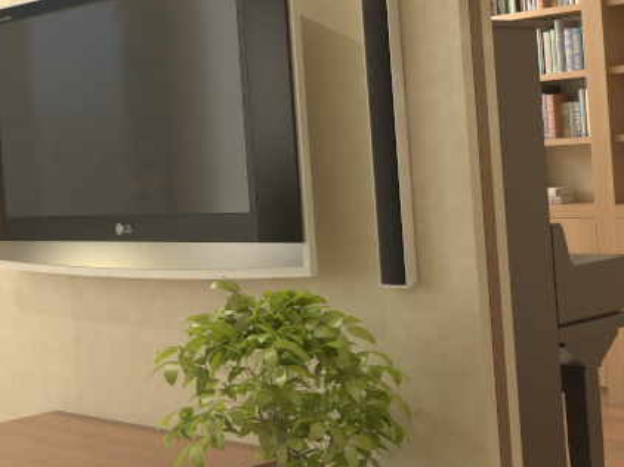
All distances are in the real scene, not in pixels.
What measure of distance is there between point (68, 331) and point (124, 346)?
0.87 feet

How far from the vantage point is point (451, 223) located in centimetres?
279

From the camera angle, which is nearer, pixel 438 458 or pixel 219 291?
pixel 438 458

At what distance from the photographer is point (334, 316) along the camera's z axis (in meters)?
2.74

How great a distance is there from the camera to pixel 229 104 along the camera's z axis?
306cm

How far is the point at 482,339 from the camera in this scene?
9.08 ft

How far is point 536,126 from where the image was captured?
10.9ft

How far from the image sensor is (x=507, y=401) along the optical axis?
2827 mm

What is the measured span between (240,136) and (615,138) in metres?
3.22

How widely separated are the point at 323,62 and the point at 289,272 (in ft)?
1.59

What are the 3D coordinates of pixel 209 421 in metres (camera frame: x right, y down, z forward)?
(-0.21, 0.37, 2.63)

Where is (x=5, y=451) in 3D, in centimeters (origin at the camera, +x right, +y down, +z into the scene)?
(-78, 56, 334)

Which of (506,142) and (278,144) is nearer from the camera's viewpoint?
(278,144)

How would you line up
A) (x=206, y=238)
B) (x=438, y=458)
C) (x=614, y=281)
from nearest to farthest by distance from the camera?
(x=438, y=458) → (x=206, y=238) → (x=614, y=281)

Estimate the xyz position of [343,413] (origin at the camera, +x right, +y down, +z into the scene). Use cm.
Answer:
(7, 39, 288)

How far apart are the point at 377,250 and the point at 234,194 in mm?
398

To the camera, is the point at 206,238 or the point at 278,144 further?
the point at 206,238

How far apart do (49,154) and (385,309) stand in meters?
1.17

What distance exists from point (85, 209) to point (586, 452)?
1474mm

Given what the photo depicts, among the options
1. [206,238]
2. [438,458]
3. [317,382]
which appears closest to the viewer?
[317,382]

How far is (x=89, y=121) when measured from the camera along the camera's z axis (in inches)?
136

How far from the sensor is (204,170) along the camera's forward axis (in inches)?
124

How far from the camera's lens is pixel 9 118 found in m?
3.71
